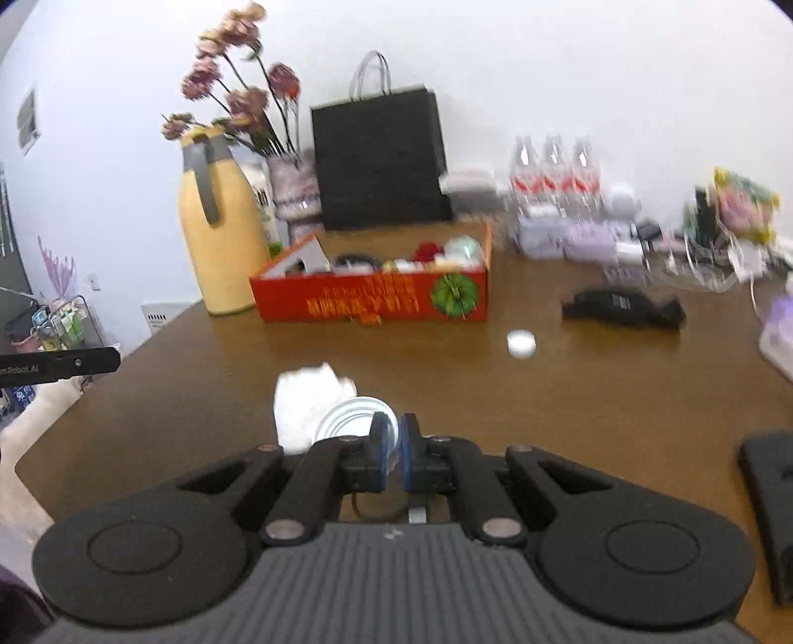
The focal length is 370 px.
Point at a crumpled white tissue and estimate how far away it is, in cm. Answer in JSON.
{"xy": [308, 402], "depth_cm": 32.6}
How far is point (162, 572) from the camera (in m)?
0.038
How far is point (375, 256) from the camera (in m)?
0.670
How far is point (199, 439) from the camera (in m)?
0.316
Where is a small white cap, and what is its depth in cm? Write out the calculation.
Pixel: (522, 343)
Opposite edges: (506, 344), (537, 344)
Size in pixels = 537 - 506 = 31 px
True size ≈ 3.3 cm
Depth = focal length * true size / size in pixels = 370 * 3.3 / 31 = 39.4 cm
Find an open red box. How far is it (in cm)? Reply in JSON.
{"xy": [372, 297], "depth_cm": 46.0}
